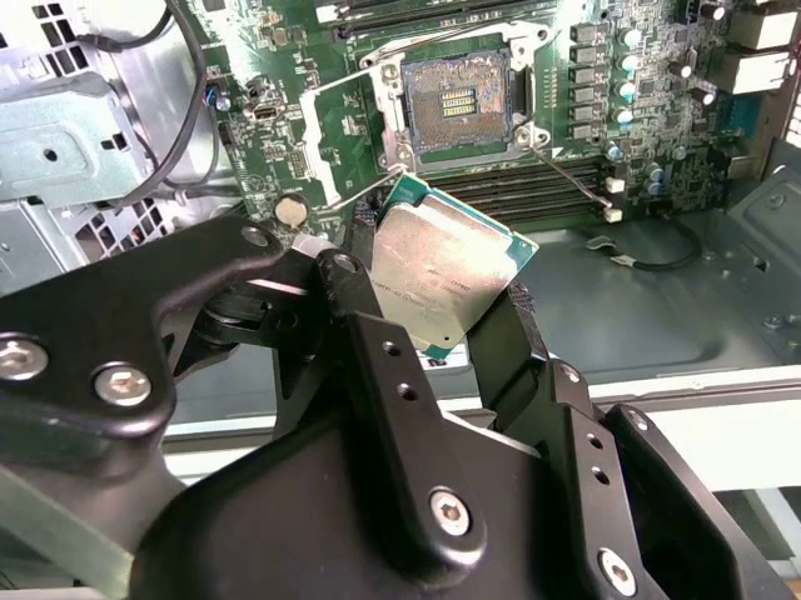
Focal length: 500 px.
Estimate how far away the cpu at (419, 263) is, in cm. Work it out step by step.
True size ≈ 3.9 cm
Edge pixels: (374, 238), (490, 304)
Size in pixels = √((490 − 374)² + (304 − 238)²) = 133 px
Distance from the camera = focal length × true size / size in pixels = 500 × 3.9 / 133 = 14.7 cm
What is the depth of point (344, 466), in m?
0.071
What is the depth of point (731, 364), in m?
0.217
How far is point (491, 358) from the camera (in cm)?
13.9
